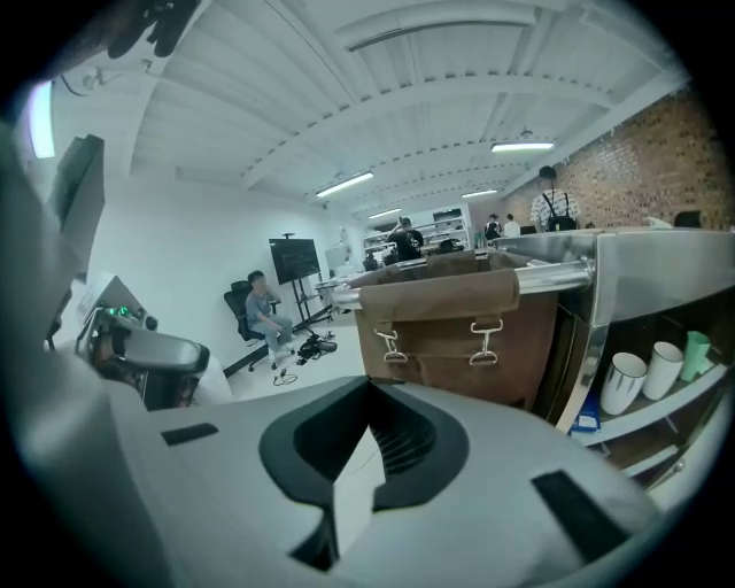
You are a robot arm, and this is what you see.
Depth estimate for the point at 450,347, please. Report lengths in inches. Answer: 7.5 in.
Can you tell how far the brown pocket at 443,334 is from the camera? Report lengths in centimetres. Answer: 19.2 cm.
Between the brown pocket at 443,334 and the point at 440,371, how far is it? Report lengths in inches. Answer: 2.3 in.
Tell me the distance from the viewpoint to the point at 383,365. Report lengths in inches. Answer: 10.0 in.
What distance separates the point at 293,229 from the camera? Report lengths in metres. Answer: 3.292 m.
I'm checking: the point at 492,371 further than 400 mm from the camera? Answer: No.
